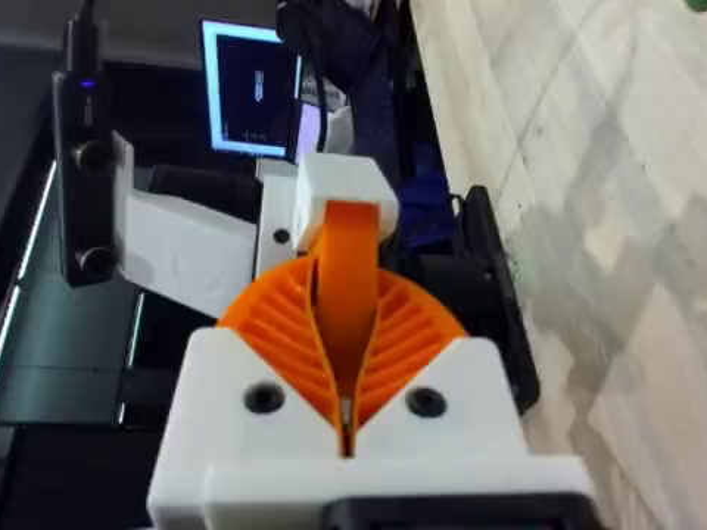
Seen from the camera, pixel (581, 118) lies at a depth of 34.1 cm.
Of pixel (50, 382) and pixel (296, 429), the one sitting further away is pixel (50, 382).
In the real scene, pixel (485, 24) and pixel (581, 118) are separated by 20.6 cm, point to point.
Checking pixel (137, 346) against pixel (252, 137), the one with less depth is pixel (252, 137).
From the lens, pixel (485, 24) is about 49.8 cm away.
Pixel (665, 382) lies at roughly 26.2 cm from the camera.
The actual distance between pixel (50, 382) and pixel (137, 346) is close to 61.6 cm.
